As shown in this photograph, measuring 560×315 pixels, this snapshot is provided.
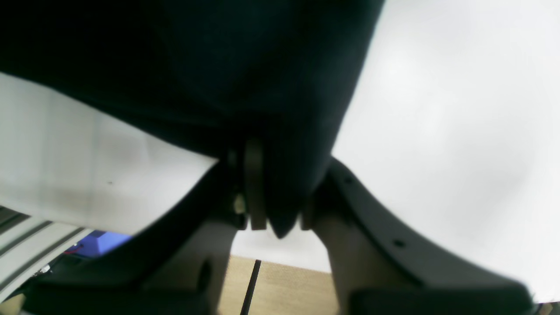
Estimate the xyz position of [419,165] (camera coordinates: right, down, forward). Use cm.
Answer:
(6.9, 0.4, 11.9)

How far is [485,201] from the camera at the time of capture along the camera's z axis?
4.77 inches

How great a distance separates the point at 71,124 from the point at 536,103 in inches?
8.98

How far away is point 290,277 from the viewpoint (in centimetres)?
102.0

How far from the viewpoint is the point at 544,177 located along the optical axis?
4.52 inches

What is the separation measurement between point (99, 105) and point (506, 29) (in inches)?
7.45

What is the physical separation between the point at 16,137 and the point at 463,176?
243 mm

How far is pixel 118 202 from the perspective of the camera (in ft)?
0.451

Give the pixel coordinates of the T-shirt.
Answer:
(197, 65)

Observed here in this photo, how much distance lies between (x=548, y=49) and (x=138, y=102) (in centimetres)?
18.4

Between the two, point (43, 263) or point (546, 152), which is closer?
point (546, 152)

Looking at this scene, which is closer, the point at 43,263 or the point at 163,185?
the point at 163,185

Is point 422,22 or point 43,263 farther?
point 43,263

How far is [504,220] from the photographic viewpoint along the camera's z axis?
0.123 meters

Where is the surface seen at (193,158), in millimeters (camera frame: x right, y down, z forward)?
(-45, 0, 124)

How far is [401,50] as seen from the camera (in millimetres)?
106

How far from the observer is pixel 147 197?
5.30 inches

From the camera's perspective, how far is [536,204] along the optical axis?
11.9cm
